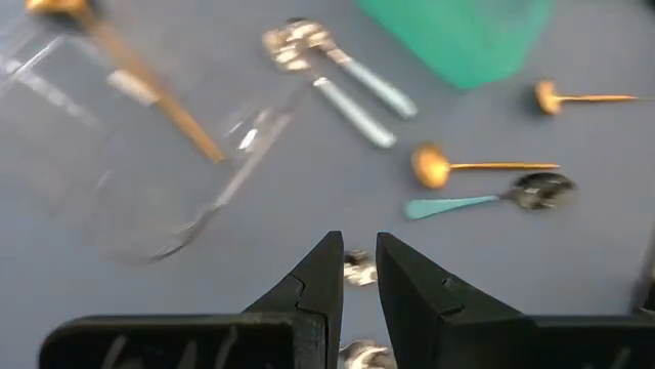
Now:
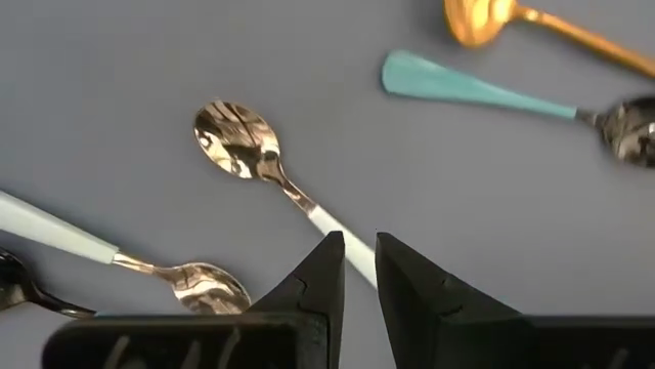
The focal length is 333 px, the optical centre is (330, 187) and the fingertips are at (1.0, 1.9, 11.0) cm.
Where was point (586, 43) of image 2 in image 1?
[489, 167]
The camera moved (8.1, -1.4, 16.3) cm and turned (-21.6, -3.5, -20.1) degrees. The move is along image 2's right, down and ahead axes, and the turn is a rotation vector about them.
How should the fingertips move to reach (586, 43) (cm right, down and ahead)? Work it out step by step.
Same point in image 1: (489, 167)
Lens distortion: small
With the camera's turn undone = (489, 167) rotated by (21.6, 3.5, 20.1) degrees = (546, 100)
Parallax in y = 100 - 43 = 57 px
Pixels from centre = 100 - 187 = -87 px
Depth = (focal length × move down - pixels from centre × move ahead) / parallax = (333 × (-1.4) - (-87) × 16.3) / 57 = (-466.2 - (-1418.1)) / 57 = 951.9 / 57 = 16.7 cm
Right of the camera ≈ 13.1 cm
Down from the camera ≈ -7.3 cm
From the fingertips = (right, down, depth) - fingertips = (13.1, -7.3, 16.7) - (1.0, 1.9, 11.0) = (12.1, -9.2, 5.7) cm
Would closing now pinch that exact spot? no
